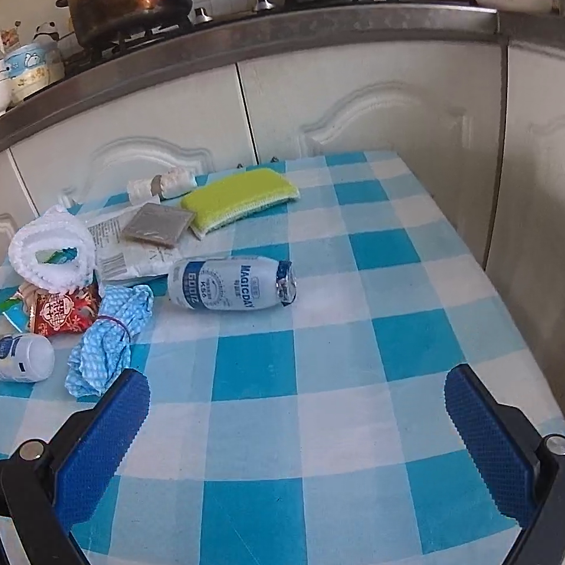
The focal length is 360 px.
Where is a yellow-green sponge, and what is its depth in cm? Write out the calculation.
Pixel: (243, 193)
Endpoints: (195, 214), (285, 177)
Span in the image = √((285 - 195)² + (214 - 177)²) = 97 px
Real span ≈ 11.3 cm
Depth = focal length × real span / span in the image = 360 × 11.3 / 97 = 41.9 cm
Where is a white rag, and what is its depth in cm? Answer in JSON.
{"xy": [56, 231], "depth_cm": 27.2}
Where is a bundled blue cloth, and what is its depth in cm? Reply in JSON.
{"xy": [99, 358], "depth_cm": 22.0}
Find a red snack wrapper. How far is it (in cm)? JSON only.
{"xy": [56, 314], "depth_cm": 27.8}
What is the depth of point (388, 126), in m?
0.510
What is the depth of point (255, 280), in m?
0.257
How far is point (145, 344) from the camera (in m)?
0.267
